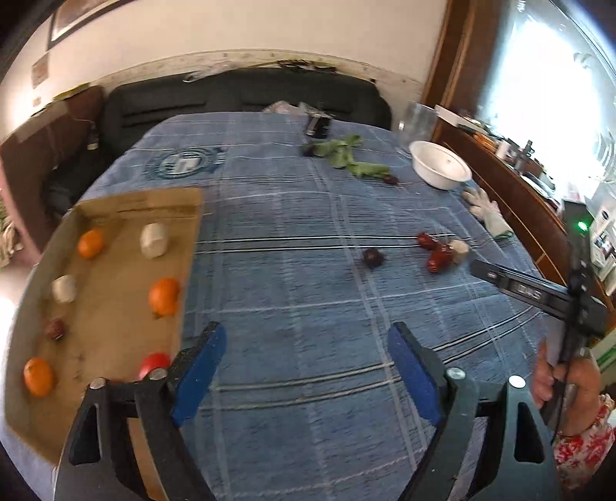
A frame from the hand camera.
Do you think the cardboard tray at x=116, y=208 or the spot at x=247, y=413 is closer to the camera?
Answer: The spot at x=247, y=413.
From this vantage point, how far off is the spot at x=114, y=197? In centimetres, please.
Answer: Approximately 21.9 cm.
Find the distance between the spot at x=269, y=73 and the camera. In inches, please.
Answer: Approximately 39.5 in.
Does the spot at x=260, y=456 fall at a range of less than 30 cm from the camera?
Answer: Yes.
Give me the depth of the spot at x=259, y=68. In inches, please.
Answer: Approximately 39.7 in.
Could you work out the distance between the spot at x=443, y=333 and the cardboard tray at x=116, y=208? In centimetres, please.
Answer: Approximately 41.4 cm.
